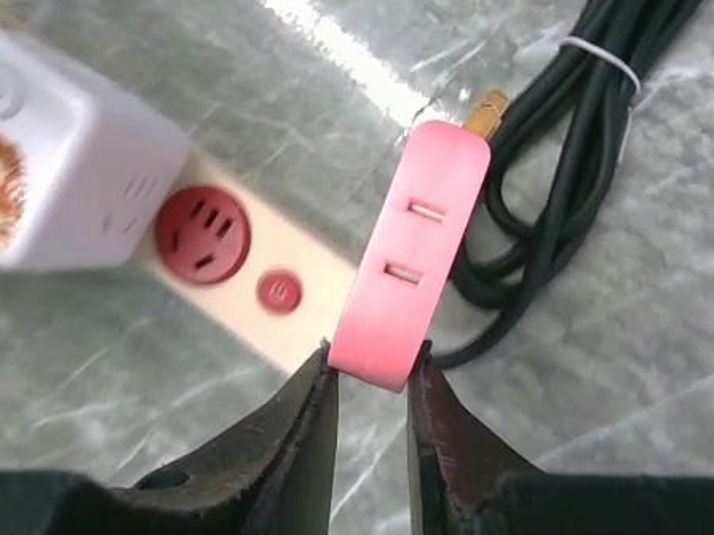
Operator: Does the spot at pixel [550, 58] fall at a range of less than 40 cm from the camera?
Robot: Yes.
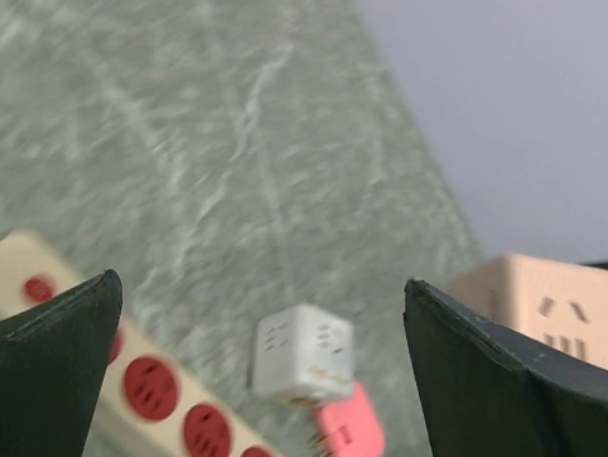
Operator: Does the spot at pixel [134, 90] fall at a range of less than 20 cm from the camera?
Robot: No.
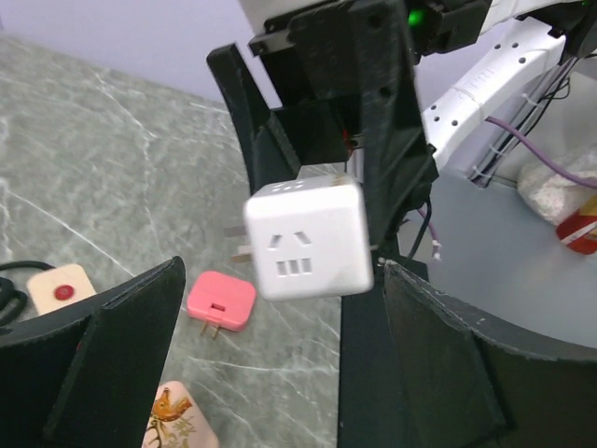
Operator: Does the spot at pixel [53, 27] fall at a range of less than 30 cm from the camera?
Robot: No.
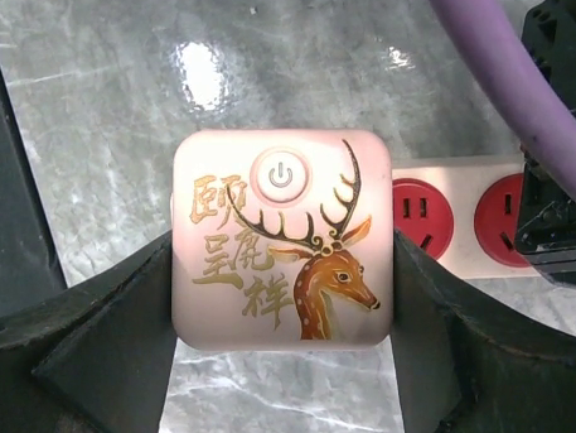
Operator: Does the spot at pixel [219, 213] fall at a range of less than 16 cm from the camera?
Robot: Yes.
